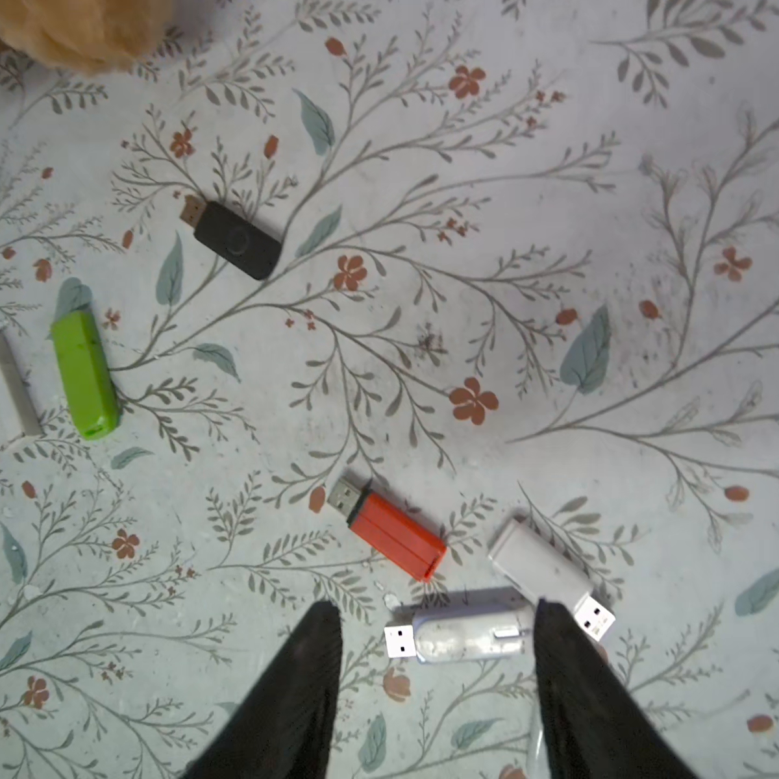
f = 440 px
to get centred horizontally in the frame, the white-bodied usb drive at pixel (541, 568) needs to go left.
To get the white-bodied usb drive at pixel (541, 568) to the position of the translucent usb drive at pixel (461, 634), move it in camera terms 3.0 cm left, 2.6 cm down and 0.4 cm forward.
